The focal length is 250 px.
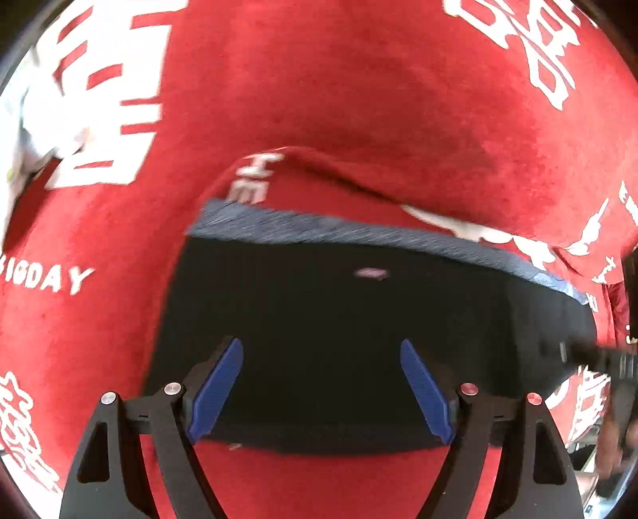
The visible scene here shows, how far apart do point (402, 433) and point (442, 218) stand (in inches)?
8.83

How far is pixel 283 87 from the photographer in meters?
0.162

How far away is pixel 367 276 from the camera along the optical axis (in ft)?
0.581

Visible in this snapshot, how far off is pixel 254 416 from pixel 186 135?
27.4 cm

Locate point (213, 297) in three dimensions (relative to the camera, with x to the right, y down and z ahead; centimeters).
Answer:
(-7.4, 1.8, 15.9)

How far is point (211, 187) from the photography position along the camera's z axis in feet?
0.667

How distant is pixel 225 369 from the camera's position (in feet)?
0.294

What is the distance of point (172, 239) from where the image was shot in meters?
0.190

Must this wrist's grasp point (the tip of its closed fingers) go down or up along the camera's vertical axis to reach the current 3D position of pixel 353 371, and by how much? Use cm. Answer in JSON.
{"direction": "down", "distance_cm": 3.1}

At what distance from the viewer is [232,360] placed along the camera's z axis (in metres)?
0.098

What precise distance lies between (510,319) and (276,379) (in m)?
0.228

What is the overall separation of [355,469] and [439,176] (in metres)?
0.276

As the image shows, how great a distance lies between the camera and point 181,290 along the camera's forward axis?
158 millimetres

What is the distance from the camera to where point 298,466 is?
0.140 metres

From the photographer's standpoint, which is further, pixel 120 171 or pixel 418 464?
pixel 120 171

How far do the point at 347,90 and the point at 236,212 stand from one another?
135 millimetres

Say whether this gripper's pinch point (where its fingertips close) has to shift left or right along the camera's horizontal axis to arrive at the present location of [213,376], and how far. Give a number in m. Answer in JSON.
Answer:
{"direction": "left", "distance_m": 0.040}

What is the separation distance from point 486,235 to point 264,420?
311 millimetres

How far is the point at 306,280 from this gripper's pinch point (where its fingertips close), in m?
0.050

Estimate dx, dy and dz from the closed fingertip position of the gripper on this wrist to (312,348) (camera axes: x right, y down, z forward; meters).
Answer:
(-0.005, 0.015, 0.024)

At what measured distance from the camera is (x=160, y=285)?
0.175 metres

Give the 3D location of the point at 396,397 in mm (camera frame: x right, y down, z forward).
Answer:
(53, 86, 149)

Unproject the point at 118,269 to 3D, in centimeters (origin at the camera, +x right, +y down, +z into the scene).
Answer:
(-18.0, -0.2, 16.5)

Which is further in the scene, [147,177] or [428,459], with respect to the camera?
[147,177]
